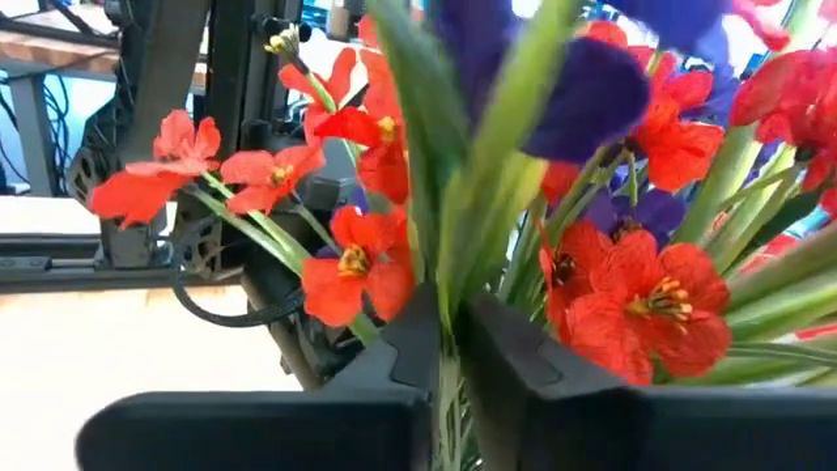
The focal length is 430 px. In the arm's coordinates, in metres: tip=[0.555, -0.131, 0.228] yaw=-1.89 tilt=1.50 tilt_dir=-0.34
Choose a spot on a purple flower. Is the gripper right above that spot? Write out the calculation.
Purple flower: pixel (574, 90)
Going straight down, the gripper lands at: (458, 304)
Error right in the image ≈ 0.008 m
Error up in the image ≈ -0.006 m (as if seen from straight overhead; perspective puts the point's pixel above the landing spot)
Image right, in the arm's axes = (cos(yaw), sin(yaw)) = (cos(-1.89), sin(-1.89)) = (-0.314, -0.949)
Image up, in the arm's axes = (-sin(yaw), cos(yaw)) = (0.949, -0.314)
Move = error right · image right + error up · image up = 0.008 · (-0.314, -0.949) + (-0.006) · (0.949, -0.314) = (-0.008, -0.006) m
New position = tip + move = (0.555, -0.131) + (-0.008, -0.006) = (0.547, -0.137) m
Length of the move = √((-0.008)² + (-0.006)²) = 0.010 m
Lined up (within 0.02 m)? 0.010 < 0.02, so yes
